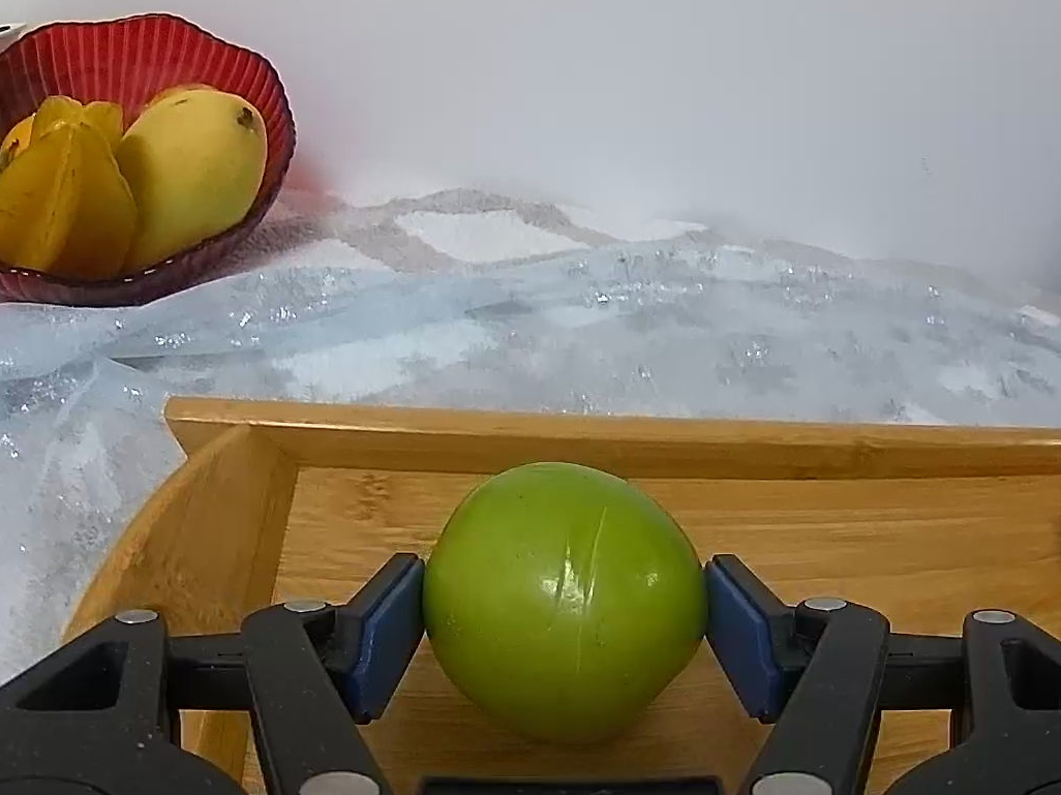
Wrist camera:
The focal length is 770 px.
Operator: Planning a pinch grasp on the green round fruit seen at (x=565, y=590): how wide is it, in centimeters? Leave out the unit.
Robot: 5.1
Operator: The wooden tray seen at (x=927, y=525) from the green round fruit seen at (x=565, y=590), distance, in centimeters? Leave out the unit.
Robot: 17.2
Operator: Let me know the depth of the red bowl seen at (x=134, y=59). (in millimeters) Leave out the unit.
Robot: 402
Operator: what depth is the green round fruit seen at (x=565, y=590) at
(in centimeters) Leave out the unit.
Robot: 12.7
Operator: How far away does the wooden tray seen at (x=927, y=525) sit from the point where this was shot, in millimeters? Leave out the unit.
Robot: 245
